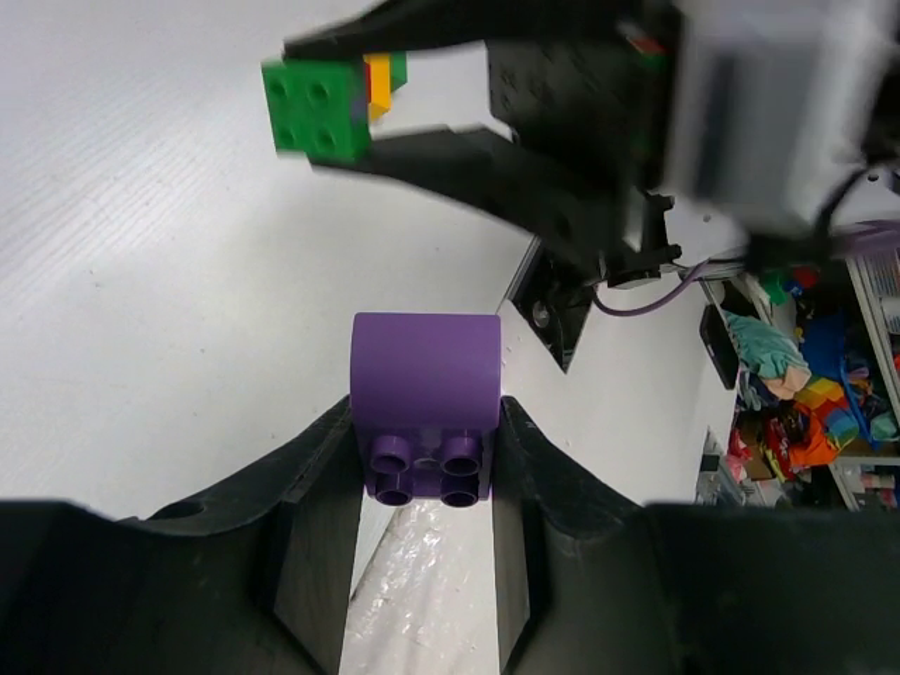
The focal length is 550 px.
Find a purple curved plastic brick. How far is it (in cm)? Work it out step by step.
Position in the image: (423, 369)
Endpoints: (352, 409), (499, 411)
Size in the image = sqrt((499 - 352)^2 + (411 - 409)^2) = 147 px
Actual size: about 3.0 cm
Distance = focal length * actual size / size in the image = 550 * 3.0 / 147 = 11.2 cm
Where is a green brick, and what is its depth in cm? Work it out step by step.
Position in the image: (311, 94)
Endpoints: (313, 62), (319, 157)
Size in the image = sqrt((319 - 313)^2 + (157 - 62)^2) = 95 px
Actual size: about 3.5 cm
Distance = focal length * actual size / size in the image = 550 * 3.5 / 95 = 20.3 cm
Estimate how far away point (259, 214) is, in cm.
37.9
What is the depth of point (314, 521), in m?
0.088
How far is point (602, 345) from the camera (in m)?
0.689
